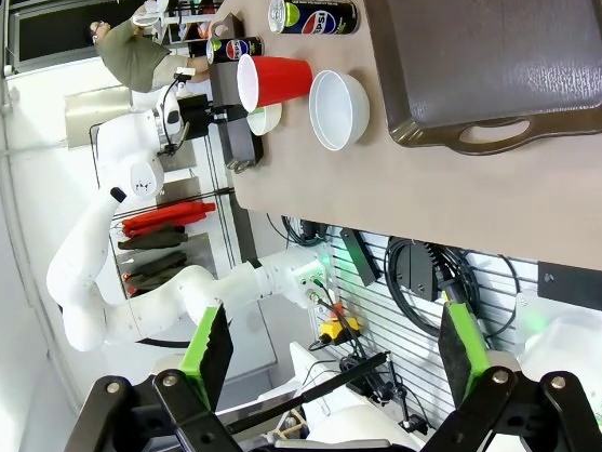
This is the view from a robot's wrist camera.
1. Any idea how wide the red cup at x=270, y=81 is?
About 0.079m.
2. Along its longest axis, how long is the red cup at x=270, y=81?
About 0.126m.
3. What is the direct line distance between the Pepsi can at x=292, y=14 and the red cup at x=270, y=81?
About 0.165m.
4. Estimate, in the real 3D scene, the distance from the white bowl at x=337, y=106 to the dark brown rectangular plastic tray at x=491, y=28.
About 0.296m.
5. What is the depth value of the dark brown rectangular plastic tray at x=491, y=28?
About 0.328m.
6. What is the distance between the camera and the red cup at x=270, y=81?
About 0.599m.
